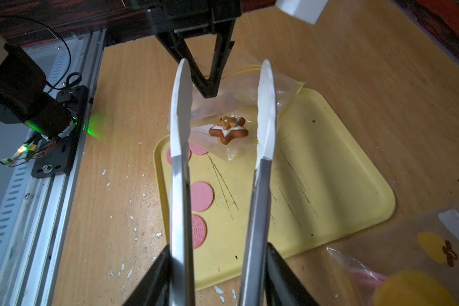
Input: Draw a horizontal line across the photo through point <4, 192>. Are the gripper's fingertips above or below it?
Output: The gripper's fingertips appear below point <4, 192> in the photo.
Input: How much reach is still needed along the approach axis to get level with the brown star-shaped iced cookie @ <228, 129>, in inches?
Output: About 7.9 inches along the axis.
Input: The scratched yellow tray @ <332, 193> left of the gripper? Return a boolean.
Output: false
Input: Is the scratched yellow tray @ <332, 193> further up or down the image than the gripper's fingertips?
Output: The scratched yellow tray @ <332, 193> is further up in the image.
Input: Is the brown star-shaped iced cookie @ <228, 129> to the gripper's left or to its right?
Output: Confirmed: right.
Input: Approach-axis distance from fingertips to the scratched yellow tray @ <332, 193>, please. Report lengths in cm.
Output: Around 13.4 centimetres to go.
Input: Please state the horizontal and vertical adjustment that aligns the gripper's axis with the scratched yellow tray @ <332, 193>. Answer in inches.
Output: You'd move 6.5 inches right and 2.7 inches down.
